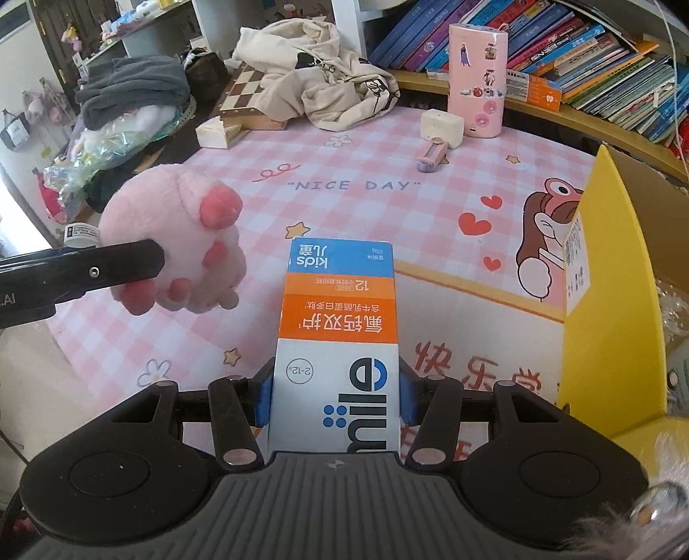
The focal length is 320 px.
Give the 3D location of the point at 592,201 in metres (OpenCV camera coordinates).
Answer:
(0.210, -0.069, 0.190)

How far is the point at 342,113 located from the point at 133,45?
0.886m

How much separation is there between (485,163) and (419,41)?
0.305 meters

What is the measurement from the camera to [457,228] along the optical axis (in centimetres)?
29.9

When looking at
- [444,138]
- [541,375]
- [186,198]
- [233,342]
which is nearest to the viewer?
[186,198]

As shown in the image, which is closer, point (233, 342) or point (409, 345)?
point (409, 345)

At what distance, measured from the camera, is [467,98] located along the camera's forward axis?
360mm

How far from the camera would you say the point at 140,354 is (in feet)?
0.872

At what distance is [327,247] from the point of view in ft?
0.489

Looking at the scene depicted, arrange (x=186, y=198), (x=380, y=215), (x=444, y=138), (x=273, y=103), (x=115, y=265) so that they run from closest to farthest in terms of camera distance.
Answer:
(x=115, y=265), (x=186, y=198), (x=380, y=215), (x=444, y=138), (x=273, y=103)

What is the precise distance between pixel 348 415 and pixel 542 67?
1.991 feet

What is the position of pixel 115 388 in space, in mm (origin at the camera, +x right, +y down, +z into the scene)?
(-208, 97, 247)

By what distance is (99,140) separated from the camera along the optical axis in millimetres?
408

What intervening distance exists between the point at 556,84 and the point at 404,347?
51.4cm

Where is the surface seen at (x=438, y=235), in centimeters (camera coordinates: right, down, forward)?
(10.2, -5.0, 29.7)

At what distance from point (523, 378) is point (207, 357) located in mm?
253

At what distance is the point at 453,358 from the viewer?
0.731 feet

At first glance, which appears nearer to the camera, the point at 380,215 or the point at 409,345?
the point at 409,345

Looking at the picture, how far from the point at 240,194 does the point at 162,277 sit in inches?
10.49

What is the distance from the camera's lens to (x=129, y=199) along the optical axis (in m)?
0.136

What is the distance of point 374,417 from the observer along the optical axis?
11.1 cm

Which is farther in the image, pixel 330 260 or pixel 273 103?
pixel 273 103

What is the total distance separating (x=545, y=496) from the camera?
0.038m
